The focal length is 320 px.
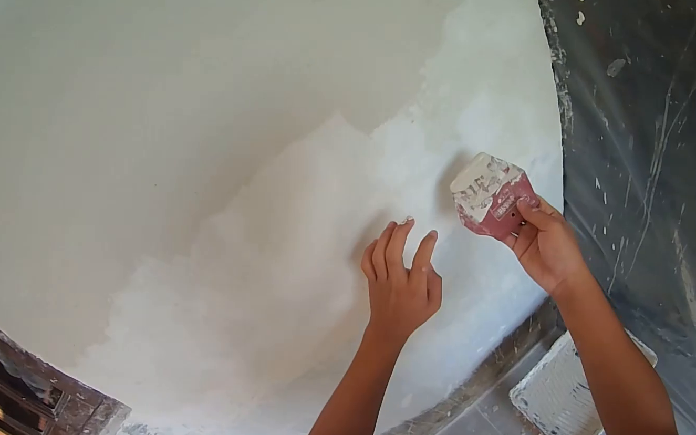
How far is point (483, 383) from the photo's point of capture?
100.6 centimetres

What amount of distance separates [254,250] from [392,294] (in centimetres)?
17.0

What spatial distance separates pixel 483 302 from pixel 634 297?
43.2 centimetres

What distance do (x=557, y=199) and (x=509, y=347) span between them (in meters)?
0.596

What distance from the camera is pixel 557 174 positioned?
56.6 cm

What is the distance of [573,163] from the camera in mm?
535

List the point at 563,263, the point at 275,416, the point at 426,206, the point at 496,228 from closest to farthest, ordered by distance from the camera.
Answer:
the point at 563,263, the point at 496,228, the point at 426,206, the point at 275,416

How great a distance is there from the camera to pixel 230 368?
41.2 centimetres

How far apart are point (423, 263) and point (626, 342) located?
0.251 m

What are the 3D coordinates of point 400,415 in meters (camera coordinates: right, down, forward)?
(0.135, 0.554, 0.773)

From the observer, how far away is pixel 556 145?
20.60 inches

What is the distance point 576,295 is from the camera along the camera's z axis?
274 mm

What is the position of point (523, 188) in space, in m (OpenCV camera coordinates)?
(0.211, -0.039, 0.350)

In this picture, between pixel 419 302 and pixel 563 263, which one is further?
pixel 419 302

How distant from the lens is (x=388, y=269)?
36.0 cm

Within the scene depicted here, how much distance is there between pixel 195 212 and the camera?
0.310m

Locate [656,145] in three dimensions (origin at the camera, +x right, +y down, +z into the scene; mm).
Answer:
(472, -130, 320)

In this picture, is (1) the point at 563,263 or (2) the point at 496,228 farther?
(2) the point at 496,228

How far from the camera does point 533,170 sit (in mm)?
529

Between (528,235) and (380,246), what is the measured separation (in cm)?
18.6

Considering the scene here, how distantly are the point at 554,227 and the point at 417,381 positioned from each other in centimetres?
56.7

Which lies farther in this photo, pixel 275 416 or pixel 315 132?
pixel 275 416

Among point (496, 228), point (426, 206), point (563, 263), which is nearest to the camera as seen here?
point (563, 263)
